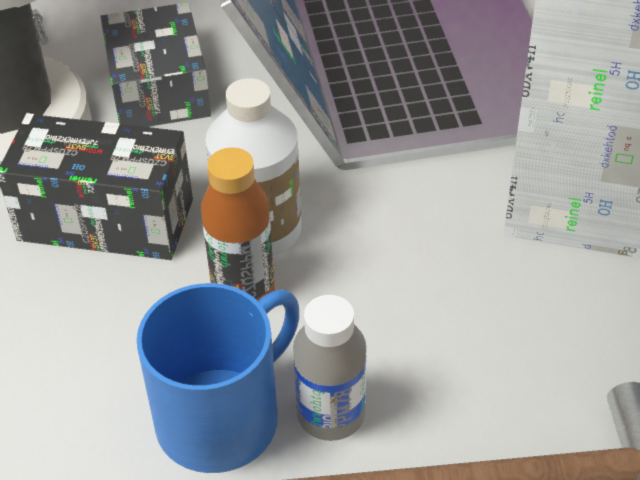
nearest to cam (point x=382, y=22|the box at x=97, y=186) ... The box at x=97, y=186
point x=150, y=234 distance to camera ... 885 millimetres
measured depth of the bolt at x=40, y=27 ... 1079 millimetres
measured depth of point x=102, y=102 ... 1025 millimetres
